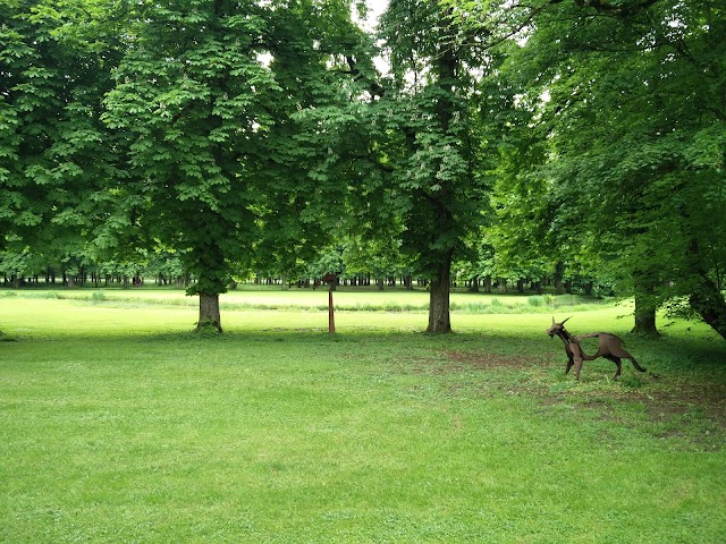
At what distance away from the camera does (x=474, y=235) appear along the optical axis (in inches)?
904

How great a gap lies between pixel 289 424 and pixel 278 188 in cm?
1181

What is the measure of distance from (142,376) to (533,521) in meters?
9.70

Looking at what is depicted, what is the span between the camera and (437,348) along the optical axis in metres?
17.9

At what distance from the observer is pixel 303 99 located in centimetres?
1988

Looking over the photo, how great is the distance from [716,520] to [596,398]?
5099 millimetres

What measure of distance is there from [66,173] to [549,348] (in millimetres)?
15315

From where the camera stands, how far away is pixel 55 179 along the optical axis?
17016mm

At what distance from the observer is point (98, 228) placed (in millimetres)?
17469

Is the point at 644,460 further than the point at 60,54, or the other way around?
the point at 60,54

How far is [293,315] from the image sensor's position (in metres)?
34.0

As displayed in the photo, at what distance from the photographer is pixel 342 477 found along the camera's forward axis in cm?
656

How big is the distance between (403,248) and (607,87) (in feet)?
35.4

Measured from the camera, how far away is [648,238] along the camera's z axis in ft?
34.2

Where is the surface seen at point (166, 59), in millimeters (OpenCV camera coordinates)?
(-6201, -6701, 18641)

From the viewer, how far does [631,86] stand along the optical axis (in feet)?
36.7

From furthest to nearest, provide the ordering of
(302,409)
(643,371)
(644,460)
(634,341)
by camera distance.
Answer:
1. (634,341)
2. (643,371)
3. (302,409)
4. (644,460)

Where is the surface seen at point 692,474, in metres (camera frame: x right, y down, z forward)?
(3.64, 2.24, 6.54)

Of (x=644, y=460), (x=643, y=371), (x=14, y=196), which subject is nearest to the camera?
(x=644, y=460)

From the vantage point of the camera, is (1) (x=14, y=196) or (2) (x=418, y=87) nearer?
(1) (x=14, y=196)

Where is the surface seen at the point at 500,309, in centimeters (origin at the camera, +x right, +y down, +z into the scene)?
(895, 247, 3844)

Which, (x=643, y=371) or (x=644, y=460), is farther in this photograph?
(x=643, y=371)

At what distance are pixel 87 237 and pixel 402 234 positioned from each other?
34.7ft
